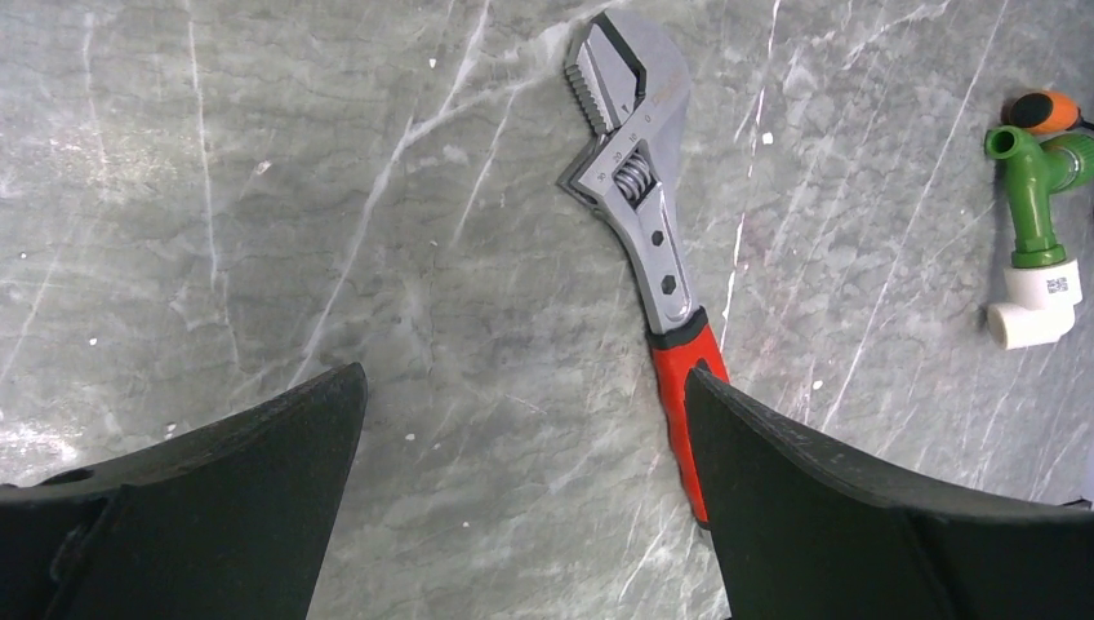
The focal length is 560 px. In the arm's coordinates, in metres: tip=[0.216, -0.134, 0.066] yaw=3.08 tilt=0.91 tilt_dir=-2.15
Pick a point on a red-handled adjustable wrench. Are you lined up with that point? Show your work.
Red-handled adjustable wrench: pixel (628, 76)
Spot straight below the gripper: (442, 344)
Error right in the image: about 0.064 m
Error up in the image: about 0.095 m
Image right, in the arm's axes = (cos(yaw), sin(yaw)) = (cos(3.08), sin(3.08)) = (-0.998, 0.062)
Image up, in the arm's axes = (-sin(yaw), cos(yaw)) = (-0.062, -0.998)
Move = error right * image right + error up * image up = 0.064 * (-0.998, 0.062) + 0.095 * (-0.062, -0.998) = (-0.070, -0.091) m
Goal = tip + move = (0.216, -0.134) + (-0.070, -0.091) = (0.146, -0.225) m
Distance to move = sqrt((-0.070)^2 + (-0.091)^2) = 0.115 m
Lined up (within 0.02 m)? 0.115 >= 0.02, so no
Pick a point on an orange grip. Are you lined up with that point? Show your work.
Orange grip: pixel (685, 349)
Spot straight below the gripper: (442, 344)
Error right in the image: about 0.102 m
Error up in the image: about -0.010 m
Image right, in the arm's axes = (cos(yaw), sin(yaw)) = (cos(3.08), sin(3.08)) = (-0.998, 0.062)
Image up, in the arm's axes = (-sin(yaw), cos(yaw)) = (-0.062, -0.998)
Move = error right * image right + error up * image up = 0.102 * (-0.998, 0.062) + (-0.010) * (-0.062, -0.998) = (-0.101, 0.016) m
Goal = tip + move = (0.216, -0.134) + (-0.101, 0.016) = (0.115, -0.118) m
Distance to move = sqrt((-0.101)^2 + 0.016^2) = 0.102 m
Lined up (within 0.02 m)? 0.102 >= 0.02, so no
